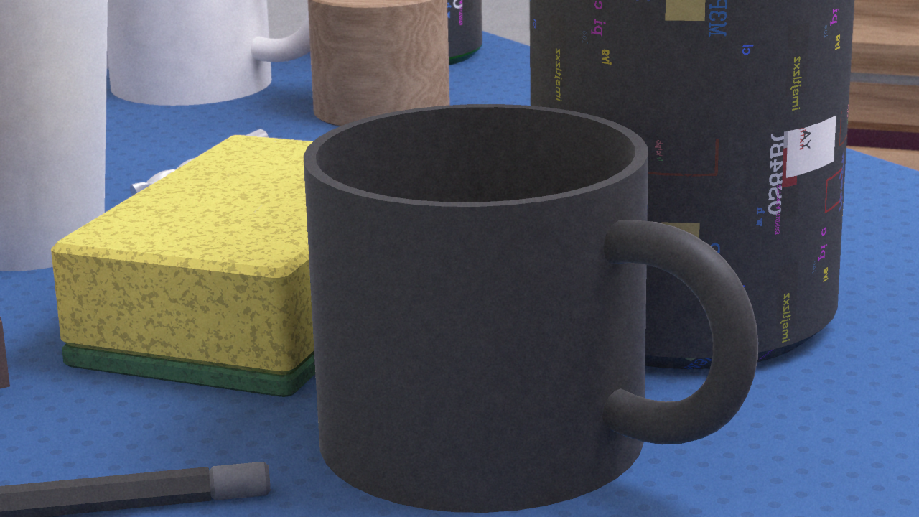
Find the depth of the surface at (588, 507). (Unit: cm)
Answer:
41.8
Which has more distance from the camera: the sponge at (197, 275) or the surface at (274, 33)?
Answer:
surface at (274, 33)
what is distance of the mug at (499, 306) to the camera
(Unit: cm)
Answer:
39.9
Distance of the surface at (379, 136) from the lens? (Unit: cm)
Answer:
45.8
